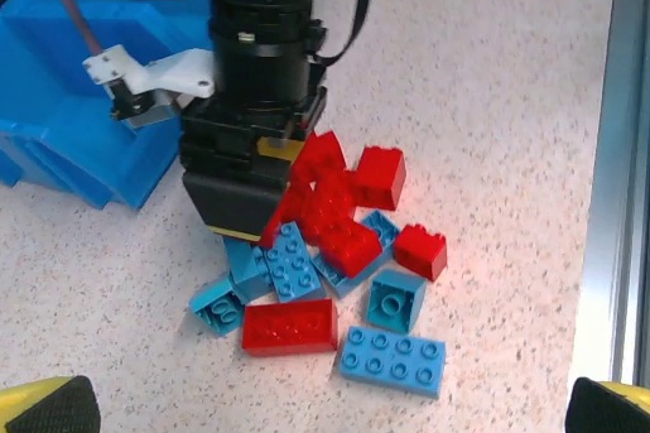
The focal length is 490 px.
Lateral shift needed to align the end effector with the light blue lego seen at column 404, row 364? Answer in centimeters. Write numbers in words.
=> right five centimetres
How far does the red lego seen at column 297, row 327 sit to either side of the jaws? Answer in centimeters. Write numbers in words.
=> left two centimetres
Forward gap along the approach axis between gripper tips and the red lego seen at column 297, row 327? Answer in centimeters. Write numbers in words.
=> twenty centimetres
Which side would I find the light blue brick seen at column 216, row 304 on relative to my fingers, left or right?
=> left
